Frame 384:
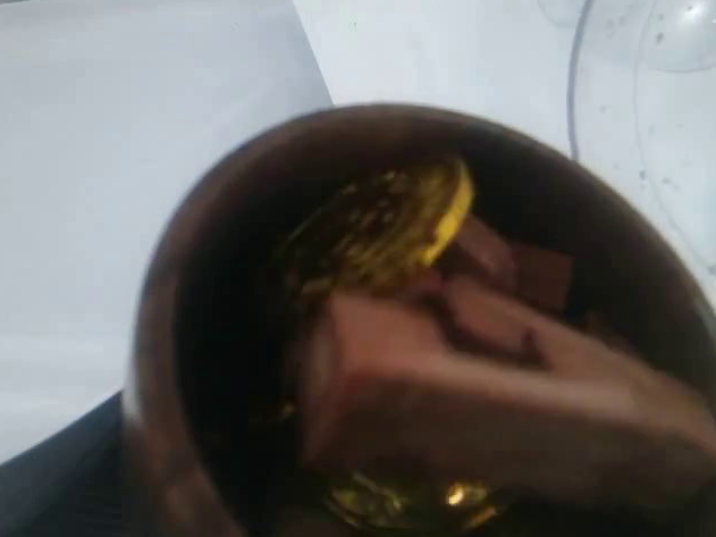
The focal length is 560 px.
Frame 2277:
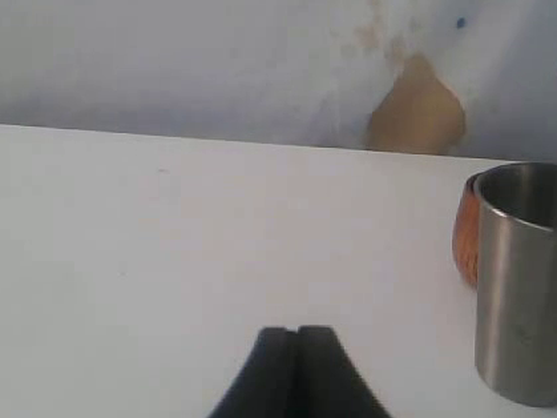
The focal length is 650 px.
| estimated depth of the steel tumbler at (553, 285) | 13 inches |
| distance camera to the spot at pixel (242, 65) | 28 inches |
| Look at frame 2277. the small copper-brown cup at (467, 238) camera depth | 17 inches |
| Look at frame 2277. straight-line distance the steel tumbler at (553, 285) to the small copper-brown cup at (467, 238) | 5 inches |
